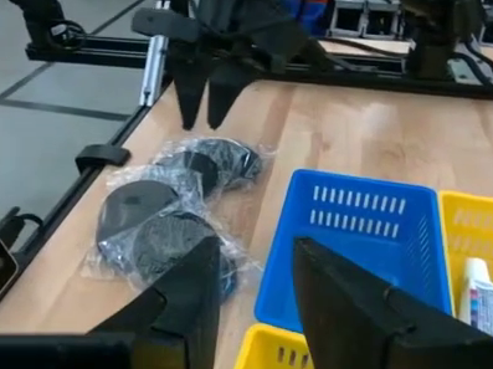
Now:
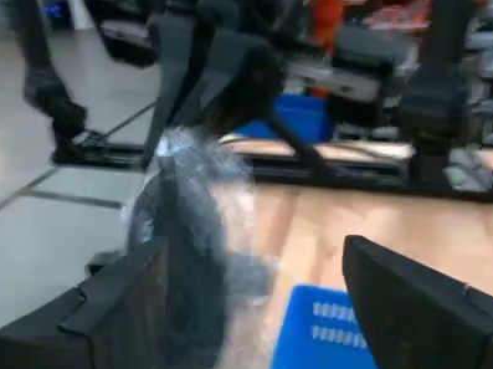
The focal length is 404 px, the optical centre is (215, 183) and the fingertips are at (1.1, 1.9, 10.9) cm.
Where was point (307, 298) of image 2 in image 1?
[306, 182]
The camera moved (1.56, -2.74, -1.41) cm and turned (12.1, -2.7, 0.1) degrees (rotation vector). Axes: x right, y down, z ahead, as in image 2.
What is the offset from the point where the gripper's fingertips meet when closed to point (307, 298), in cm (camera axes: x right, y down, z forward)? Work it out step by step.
In image 1: (306, 182)
Lens distortion: small
Without the rotation = (306, 182) rotated by (-12.1, 2.7, -0.1) degrees = (329, 269)
Shift in y = 269 − 298 = -29 px
Pixels from centre = 269 − 183 = 86 px
Depth = (focal length × move down − pixels from centre × move ahead) / shift = (404 × (-2.74) − 86 × (-1.41)) / (-29) = (-1106.96 − (-121.26)) / (-29) = -985.7 / (-29) = 34.0 cm
Right of the camera = (x − centre x) × depth / focal length = (307 − 215) × 34.0 / 404 = 7.7 cm
Down from the camera = (y − centre y) × depth / focal length = (298 − 183) × 34.0 / 404 = 9.7 cm
From the fingertips = (right, down, depth) − fingertips = (7.7, 9.7, 34.0) − (1.1, 1.9, 10.9) = (6.6, 7.8, 23.1) cm
Would the fingertips close on that exact spot? no
